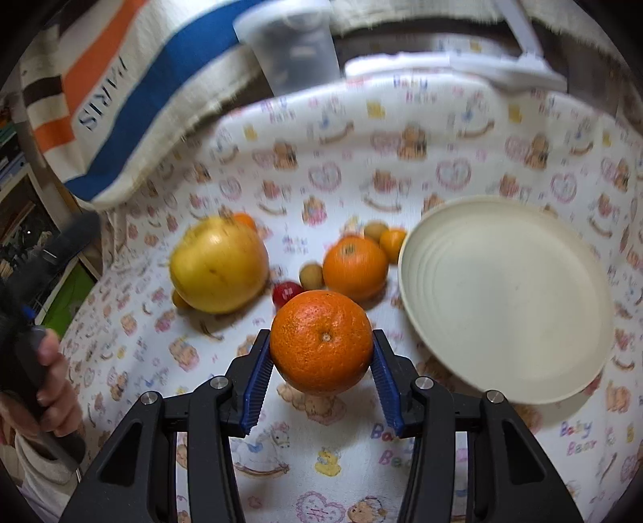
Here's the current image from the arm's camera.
In camera coordinates, the cream plate located at column 506, row 306 has a depth of 14.3 centimetres.
The estimated depth of pixel column 472, row 235 from the camera is 19.4 centimetres.
Looking through the camera, the tablecloth located at column 442, row 169 is about 19.9 centimetres away.
